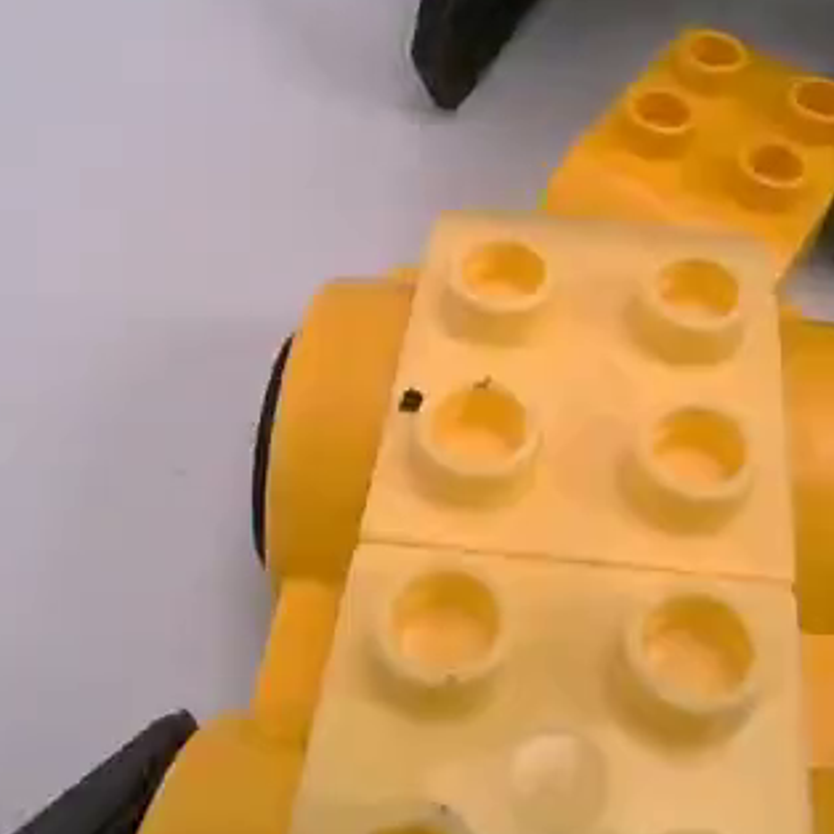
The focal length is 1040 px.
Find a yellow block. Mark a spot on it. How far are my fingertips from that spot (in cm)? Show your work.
Where the fingertips would meet: pixel (532, 766), depth: about 9.5 cm
Yellow block: pixel (726, 139), depth: about 13.9 cm
Ahead = object depth - fingertip depth = 13.9 - 9.5 = 4.4 cm
Right of the fingertips: about 2.6 cm
Down from the fingertips: about -6.8 cm
Straight-line distance = sqrt(ahead^2 + right^2 + down^2) = sqrt(4.4^2 + 2.6^2 + (-6.8)^2) = 8.5 cm
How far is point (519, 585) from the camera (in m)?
0.071
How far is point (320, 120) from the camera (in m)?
0.160
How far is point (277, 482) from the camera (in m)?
0.090
